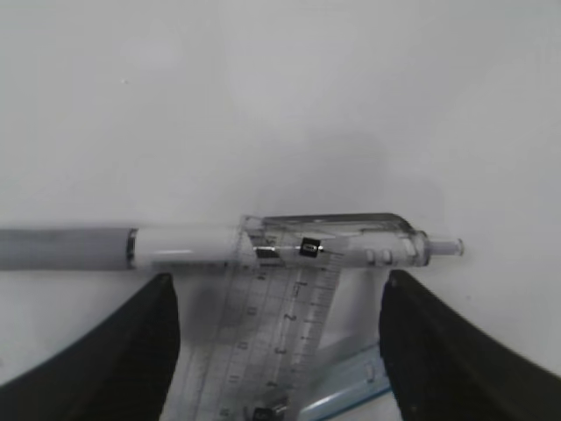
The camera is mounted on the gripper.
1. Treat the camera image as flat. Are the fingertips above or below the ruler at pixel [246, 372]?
above
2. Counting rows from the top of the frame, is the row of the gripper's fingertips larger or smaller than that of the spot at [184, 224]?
larger
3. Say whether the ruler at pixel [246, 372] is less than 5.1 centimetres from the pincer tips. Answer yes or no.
yes
